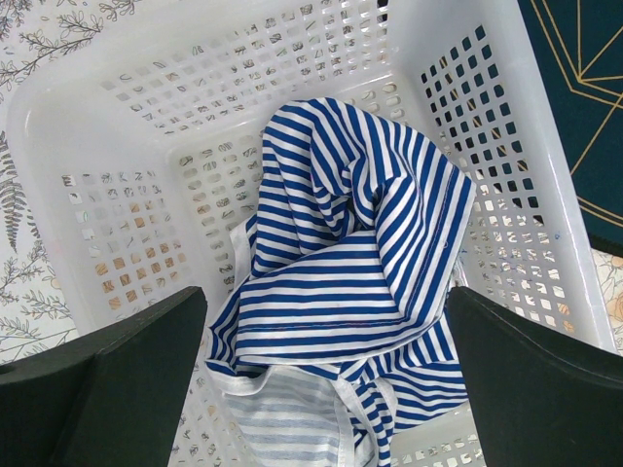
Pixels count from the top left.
**How far is the surface at (322, 306) from where the picture was taken in meters? Reply in plain English.**
It's about 0.275 metres away.

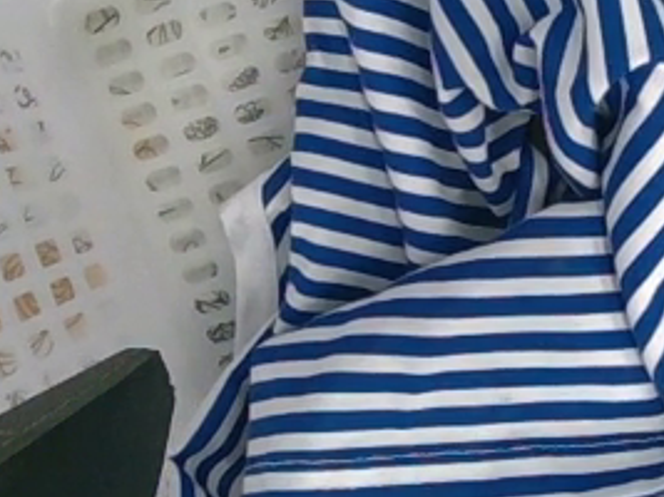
**How far is the surface at (640, 160) from where the picture was taken in meters? Reply in plain English.**
It's about 0.240 metres away.

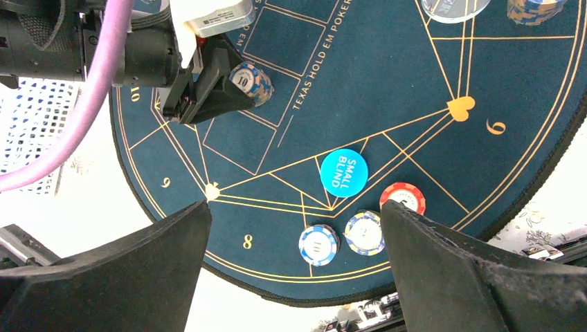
**How far is the surface at (114, 297) from where the picture was taken in meters? Reply in plain English.**
It's about 0.072 metres away.

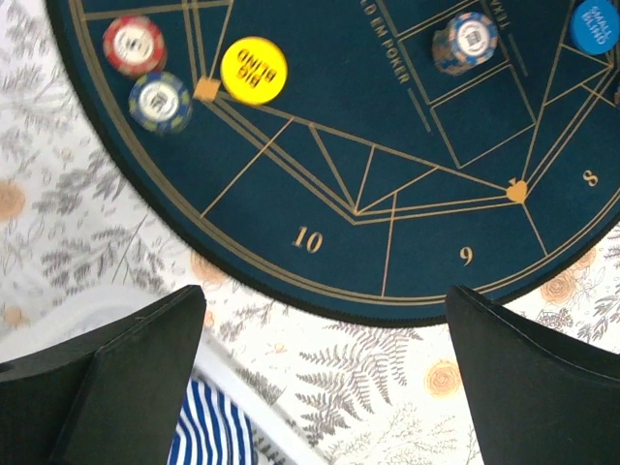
**How far is the surface at (482, 159) from where the picture was taken in meters? Reply in plain English.**
It's about 0.370 metres away.

